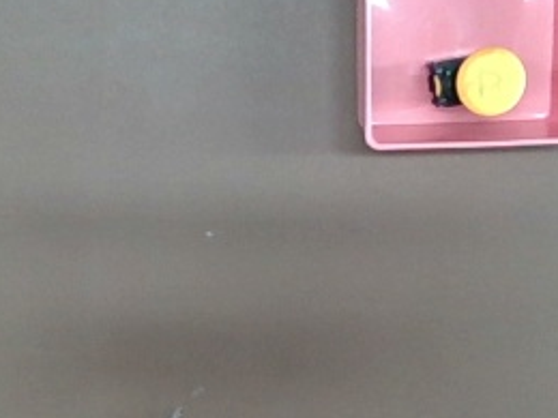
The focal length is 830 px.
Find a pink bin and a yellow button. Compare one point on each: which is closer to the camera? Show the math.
Pink bin: pixel (539, 5), depth ≈ 53.9 cm
Yellow button: pixel (490, 80), depth ≈ 47.0 cm
Compare the depths: 47.0 < 53.9
Answer: yellow button
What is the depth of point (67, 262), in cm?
57.7
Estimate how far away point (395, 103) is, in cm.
55.4
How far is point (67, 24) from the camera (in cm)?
54.6
